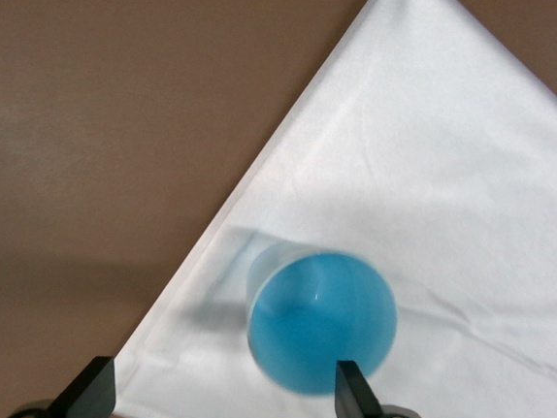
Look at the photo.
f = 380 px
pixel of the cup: (321, 322)
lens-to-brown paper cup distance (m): brown paper cup not visible
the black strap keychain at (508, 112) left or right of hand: not found
